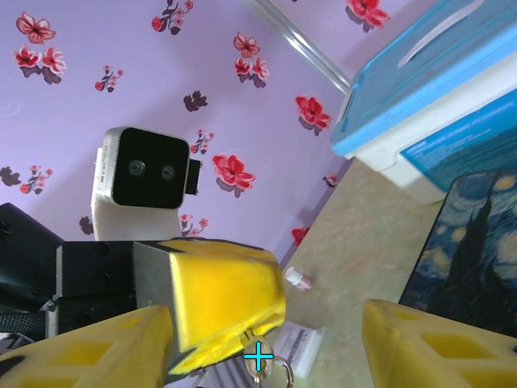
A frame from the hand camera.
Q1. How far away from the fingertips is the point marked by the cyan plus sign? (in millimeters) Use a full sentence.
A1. Distance from the claw tips to the point marked by the cyan plus sign is estimated at 31 mm.

